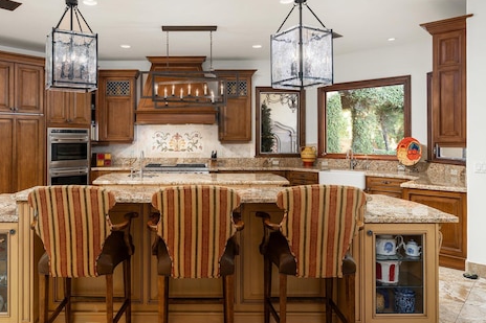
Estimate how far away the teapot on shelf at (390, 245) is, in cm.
240.8
